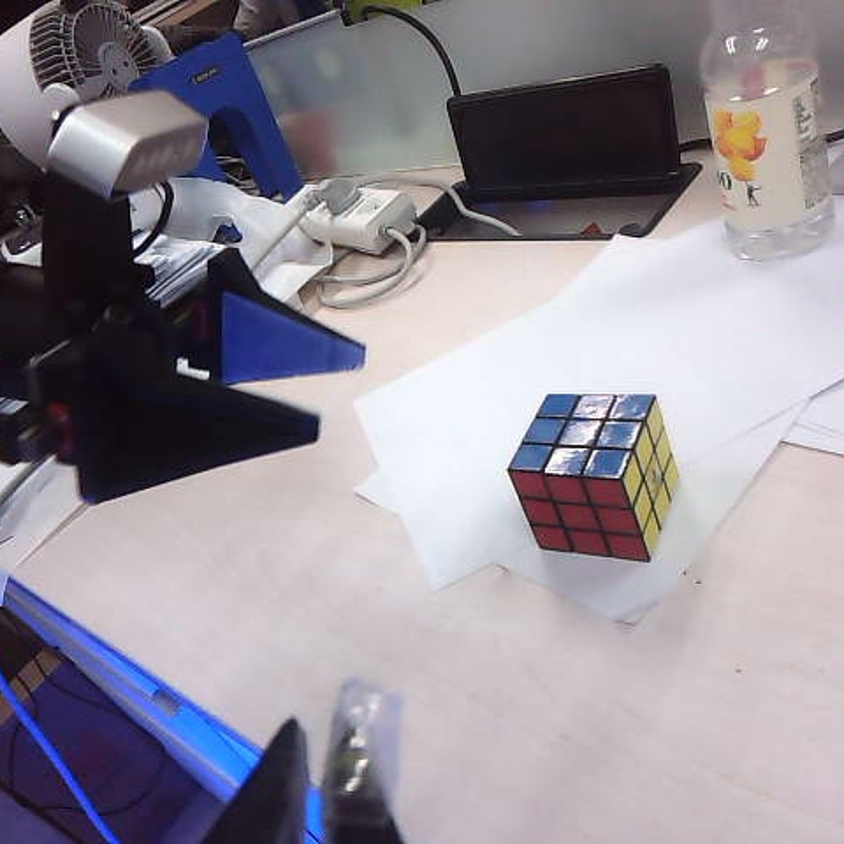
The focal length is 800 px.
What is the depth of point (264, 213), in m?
0.854
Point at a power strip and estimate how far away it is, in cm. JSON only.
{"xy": [378, 210], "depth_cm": 74.8}
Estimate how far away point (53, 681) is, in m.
1.125
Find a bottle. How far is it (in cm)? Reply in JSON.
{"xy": [758, 53], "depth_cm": 46.4}
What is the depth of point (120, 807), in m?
1.243
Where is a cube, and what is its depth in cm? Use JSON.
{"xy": [595, 473], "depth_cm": 35.8}
